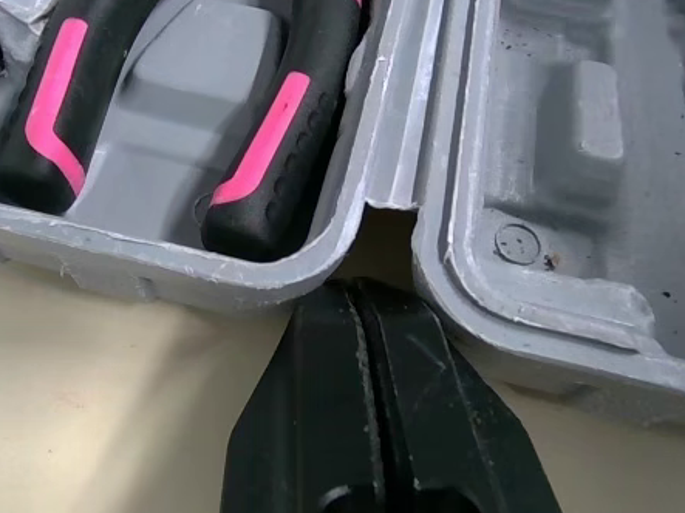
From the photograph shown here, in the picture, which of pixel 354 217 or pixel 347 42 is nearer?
pixel 354 217

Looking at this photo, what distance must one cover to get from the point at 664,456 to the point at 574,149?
50mm

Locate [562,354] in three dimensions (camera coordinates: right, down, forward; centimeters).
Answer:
(2.8, 1.3, 8.0)

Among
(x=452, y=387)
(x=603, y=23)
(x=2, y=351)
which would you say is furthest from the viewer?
(x=603, y=23)

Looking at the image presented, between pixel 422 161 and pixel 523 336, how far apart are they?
29 millimetres

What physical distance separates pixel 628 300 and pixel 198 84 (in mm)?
74

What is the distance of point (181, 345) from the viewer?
3.76 inches

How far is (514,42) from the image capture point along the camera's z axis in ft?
0.409

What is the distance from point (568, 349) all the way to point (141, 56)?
84mm

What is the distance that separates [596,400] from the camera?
0.089 meters

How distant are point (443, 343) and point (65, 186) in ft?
0.204

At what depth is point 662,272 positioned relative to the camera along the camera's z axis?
0.102 meters

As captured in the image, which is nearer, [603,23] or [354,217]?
[354,217]

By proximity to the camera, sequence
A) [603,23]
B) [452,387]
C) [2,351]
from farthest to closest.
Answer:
1. [603,23]
2. [2,351]
3. [452,387]

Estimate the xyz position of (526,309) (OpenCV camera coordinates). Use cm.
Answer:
(2.4, 0.7, 8.1)

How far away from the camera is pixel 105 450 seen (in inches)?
3.47

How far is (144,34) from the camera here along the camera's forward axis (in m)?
0.112

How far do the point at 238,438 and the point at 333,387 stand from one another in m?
0.011

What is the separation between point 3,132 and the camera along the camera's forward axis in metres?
0.093

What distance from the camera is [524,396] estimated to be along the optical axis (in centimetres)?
9.6

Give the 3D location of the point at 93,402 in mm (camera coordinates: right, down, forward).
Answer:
(-38, 22, 91)

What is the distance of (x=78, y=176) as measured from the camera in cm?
9.4

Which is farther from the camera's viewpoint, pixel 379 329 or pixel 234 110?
pixel 234 110
